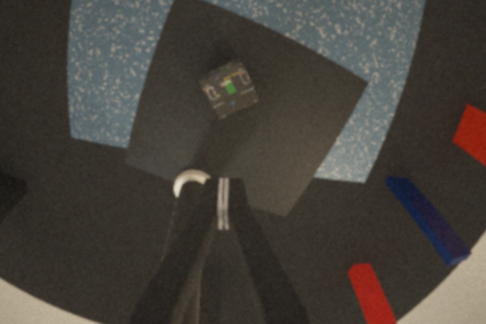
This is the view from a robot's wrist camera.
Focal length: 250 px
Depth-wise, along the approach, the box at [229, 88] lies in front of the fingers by 11.1 in.
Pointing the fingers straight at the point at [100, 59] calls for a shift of 10.2 in to the left and 1.8 in up.
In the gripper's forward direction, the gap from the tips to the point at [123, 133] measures 13.5 in.
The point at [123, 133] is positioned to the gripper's left.
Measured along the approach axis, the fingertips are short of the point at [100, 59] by 13.4 in.
